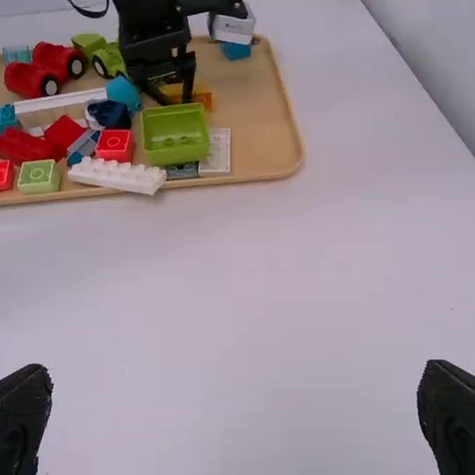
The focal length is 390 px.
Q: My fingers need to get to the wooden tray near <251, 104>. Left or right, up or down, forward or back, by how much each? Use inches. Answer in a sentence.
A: Your fingertips get to the wooden tray near <251, 104> if you move the hand 0.7 in to the right, 0.7 in up and 16.9 in forward.
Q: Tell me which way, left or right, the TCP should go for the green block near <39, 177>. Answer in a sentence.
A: With the gripper as reference, the green block near <39, 177> sits to the left.
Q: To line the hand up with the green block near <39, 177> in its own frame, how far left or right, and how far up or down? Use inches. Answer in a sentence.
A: In gripper coordinates, pointing the fingers straight at the green block near <39, 177> calls for a shift of 7.6 in to the left and 1.4 in down.
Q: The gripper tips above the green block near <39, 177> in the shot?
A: No.
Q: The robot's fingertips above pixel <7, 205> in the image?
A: No.
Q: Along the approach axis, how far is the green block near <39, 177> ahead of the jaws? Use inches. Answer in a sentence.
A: The remaining forward travel before the fingers are even with the green block near <39, 177> is 11.7 in.
